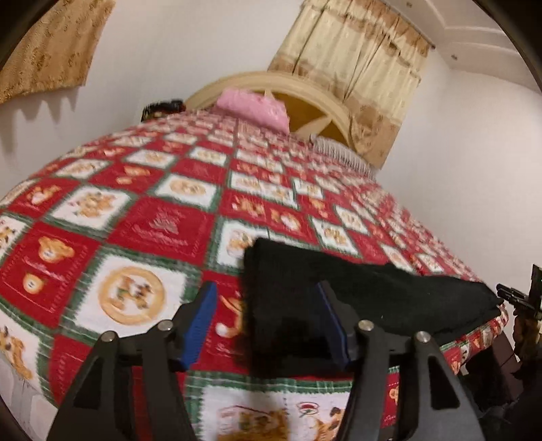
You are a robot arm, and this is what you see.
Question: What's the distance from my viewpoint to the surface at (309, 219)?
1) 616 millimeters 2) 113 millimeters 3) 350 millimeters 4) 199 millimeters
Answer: 3) 350 millimeters

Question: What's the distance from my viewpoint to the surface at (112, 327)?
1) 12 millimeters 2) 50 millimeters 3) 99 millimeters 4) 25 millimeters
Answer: 3) 99 millimeters

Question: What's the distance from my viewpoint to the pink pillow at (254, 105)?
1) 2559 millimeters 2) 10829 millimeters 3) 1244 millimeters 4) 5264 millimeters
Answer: 3) 1244 millimeters

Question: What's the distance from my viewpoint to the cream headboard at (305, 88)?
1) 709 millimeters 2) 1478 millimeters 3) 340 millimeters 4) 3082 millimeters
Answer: 2) 1478 millimeters

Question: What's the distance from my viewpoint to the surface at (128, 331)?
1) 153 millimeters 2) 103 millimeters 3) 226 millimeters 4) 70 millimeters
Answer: 2) 103 millimeters

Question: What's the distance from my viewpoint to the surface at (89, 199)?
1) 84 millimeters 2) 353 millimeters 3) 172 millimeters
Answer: 3) 172 millimeters

